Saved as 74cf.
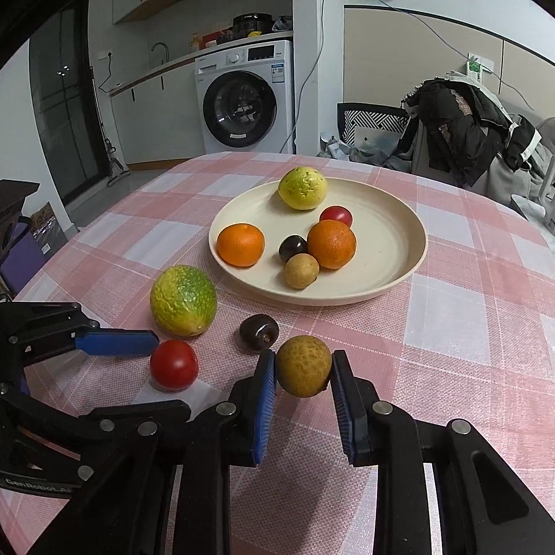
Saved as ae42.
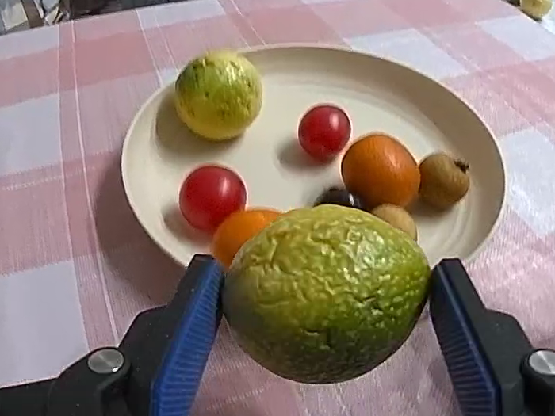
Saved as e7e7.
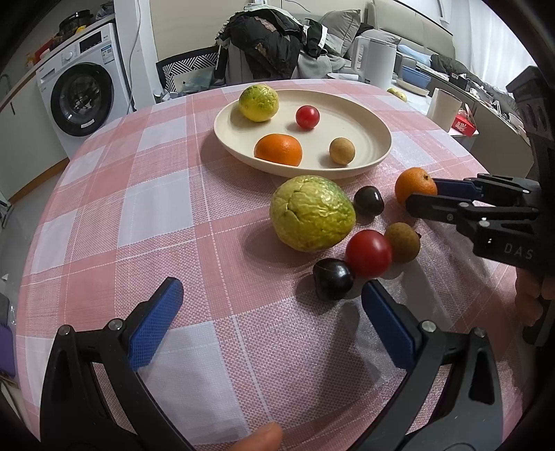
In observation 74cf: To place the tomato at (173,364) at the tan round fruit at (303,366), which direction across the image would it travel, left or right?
right
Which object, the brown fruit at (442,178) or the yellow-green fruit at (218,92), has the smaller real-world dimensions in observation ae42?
the brown fruit
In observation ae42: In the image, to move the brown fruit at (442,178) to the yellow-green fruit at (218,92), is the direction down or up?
up
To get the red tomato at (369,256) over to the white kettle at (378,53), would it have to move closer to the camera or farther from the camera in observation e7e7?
farther
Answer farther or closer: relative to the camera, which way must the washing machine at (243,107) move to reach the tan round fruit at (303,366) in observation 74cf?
closer
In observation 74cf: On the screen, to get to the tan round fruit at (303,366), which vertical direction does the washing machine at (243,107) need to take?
down
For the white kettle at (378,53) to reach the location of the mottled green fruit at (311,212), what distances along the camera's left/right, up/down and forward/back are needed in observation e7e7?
left by 0.383 m; down by 0.613 m; back by 0.440 m
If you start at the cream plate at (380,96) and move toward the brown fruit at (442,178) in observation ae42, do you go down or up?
down
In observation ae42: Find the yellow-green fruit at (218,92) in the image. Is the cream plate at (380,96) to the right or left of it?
right
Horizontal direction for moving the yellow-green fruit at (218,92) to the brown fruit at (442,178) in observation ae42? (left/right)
right
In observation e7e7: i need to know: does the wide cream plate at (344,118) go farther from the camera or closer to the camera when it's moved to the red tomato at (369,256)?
closer
